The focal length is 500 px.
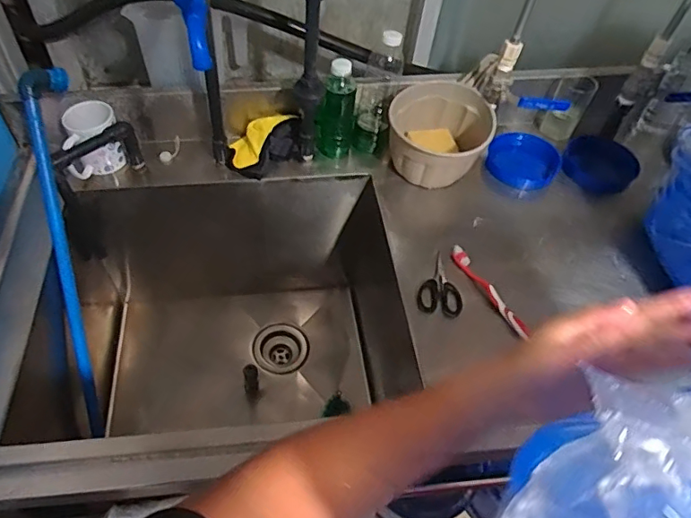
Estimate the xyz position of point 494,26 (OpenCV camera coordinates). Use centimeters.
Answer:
(28.1, -44.4, 97.9)

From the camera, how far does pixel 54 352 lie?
733 millimetres

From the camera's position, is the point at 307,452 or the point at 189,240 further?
the point at 189,240

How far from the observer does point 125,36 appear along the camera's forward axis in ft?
2.940

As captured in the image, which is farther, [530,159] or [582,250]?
[530,159]

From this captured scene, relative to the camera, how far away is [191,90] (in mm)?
846

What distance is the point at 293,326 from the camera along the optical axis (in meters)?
1.102

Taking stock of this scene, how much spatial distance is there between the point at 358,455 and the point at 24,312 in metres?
0.544

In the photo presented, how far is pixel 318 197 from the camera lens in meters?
0.938

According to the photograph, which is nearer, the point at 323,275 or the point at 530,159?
the point at 530,159

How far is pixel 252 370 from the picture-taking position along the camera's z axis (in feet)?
3.135

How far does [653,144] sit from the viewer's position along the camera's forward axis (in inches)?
40.29

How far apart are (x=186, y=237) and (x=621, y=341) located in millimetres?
830

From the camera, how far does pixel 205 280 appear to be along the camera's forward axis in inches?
44.60

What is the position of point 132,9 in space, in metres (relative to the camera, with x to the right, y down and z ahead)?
(-0.364, -0.425, 0.820)

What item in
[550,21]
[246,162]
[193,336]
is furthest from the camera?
[193,336]

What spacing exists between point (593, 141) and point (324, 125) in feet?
1.650

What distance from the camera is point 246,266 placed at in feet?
3.702

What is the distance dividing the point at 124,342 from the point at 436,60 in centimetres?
86.9

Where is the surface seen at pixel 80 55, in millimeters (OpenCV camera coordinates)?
(-496, -381, 891)

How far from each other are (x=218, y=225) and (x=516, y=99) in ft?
1.946

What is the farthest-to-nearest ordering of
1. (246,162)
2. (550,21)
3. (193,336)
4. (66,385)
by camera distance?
(193,336)
(550,21)
(246,162)
(66,385)

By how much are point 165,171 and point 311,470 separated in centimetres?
67.2
